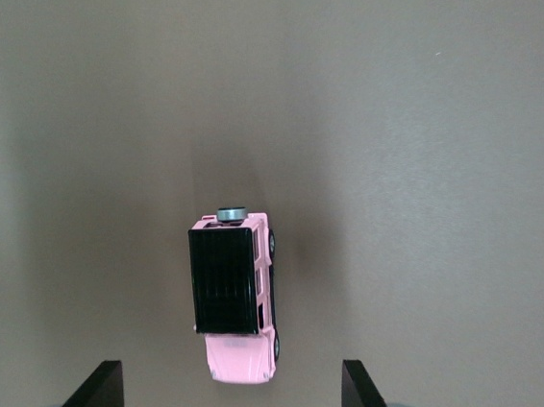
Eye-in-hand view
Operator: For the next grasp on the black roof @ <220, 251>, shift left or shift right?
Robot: Left
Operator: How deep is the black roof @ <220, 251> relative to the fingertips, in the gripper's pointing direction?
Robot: ~0.076 m
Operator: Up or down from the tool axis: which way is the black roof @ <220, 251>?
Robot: Up
